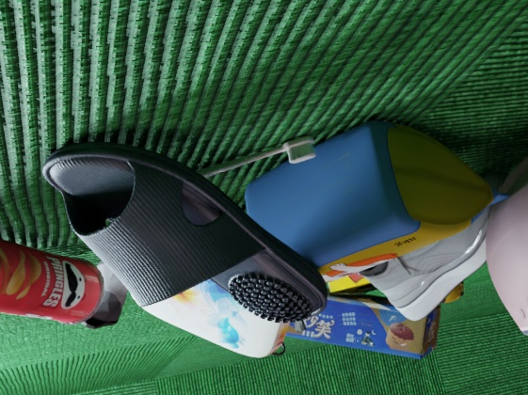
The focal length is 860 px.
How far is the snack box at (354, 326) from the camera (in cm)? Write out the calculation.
Edges: (291, 324), (434, 348)
True size parallel to the image plane ≈ 21.1 cm
Size in the image = √((434 - 291)² + (348 - 324)²) = 145 px
Depth = focal length · true size / size in the image = 860 · 21.1 / 145 = 125.1 cm
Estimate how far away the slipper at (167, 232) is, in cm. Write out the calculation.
Edges: (66, 146), (285, 322)
True size parallel to the image plane ≈ 21.6 cm
Size in the image = √((285 - 66)² + (322 - 146)²) = 281 px
Depth = focal length · true size / size in the image = 860 · 21.6 / 281 = 66.1 cm
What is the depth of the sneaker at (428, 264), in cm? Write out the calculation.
Edges: (361, 274), (489, 206)
True size parallel to the image plane ≈ 17.3 cm
Size in the image = √((489 - 361)² + (274 - 206)²) = 145 px
Depth = focal length · true size / size in the image = 860 · 17.3 / 145 = 102.6 cm
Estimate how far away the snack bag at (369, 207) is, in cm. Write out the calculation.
Edges: (270, 234), (459, 159)
True size parallel to the image plane ≈ 18.5 cm
Size in the image = √((459 - 270)² + (234 - 159)²) = 203 px
Depth = focal length · true size / size in the image = 860 · 18.5 / 203 = 78.4 cm
